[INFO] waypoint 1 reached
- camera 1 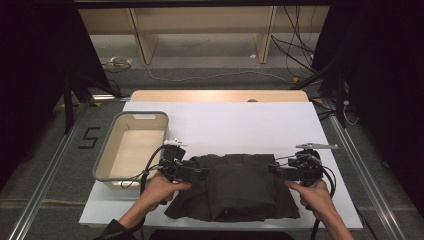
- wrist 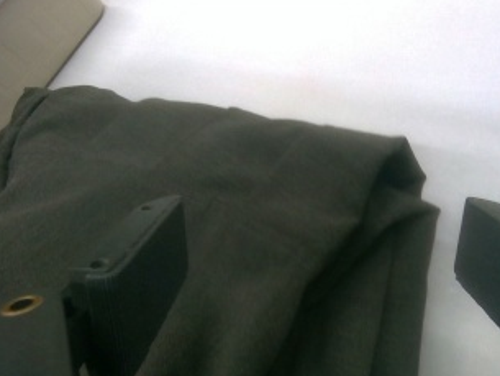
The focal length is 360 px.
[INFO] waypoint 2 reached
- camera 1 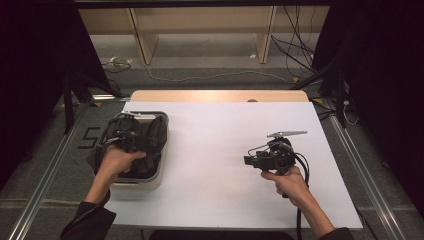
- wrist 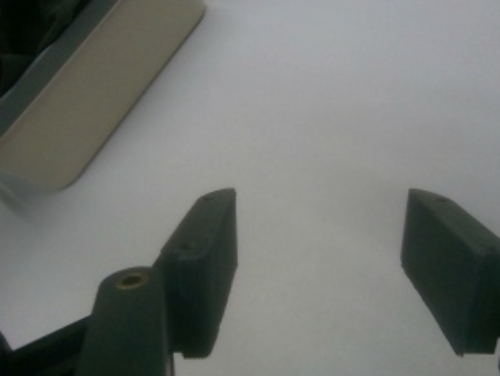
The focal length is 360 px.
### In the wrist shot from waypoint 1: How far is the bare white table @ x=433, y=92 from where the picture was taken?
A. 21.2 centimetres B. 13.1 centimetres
A

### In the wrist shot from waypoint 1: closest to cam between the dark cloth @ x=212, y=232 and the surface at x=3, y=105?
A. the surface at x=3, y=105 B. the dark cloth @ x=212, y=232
B

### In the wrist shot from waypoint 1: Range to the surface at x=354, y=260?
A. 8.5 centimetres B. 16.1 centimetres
B

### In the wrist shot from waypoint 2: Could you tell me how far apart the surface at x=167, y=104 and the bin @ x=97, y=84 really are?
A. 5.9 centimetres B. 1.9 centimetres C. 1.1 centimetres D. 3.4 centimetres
A

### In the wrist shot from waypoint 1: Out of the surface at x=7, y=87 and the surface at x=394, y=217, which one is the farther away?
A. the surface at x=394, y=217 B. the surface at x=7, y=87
B

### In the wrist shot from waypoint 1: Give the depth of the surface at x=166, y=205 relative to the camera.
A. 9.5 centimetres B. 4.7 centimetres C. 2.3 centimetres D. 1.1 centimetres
A

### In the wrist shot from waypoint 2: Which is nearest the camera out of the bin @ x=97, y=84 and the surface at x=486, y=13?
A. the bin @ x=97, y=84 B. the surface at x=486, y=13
B

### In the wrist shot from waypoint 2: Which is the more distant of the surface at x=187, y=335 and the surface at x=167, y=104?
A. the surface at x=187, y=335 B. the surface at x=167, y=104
B

